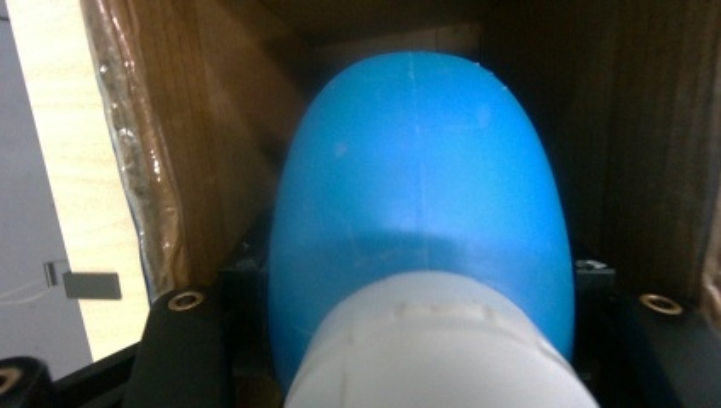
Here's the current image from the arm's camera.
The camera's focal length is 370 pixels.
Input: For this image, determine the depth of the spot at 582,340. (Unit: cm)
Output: 7.5
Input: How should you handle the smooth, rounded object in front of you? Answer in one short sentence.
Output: Hold it with a steady, even grip so its smooth, curved sides don't slip.
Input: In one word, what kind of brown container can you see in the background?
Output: Box
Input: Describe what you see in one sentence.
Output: A smooth, rounded blue object with a pale grey or white part in front of it sits between black gripper parts, with the inside of a brown box behind it.
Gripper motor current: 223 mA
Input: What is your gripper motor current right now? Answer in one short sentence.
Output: My gripper motor current is 223 mA.
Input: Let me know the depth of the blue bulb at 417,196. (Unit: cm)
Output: 6.8
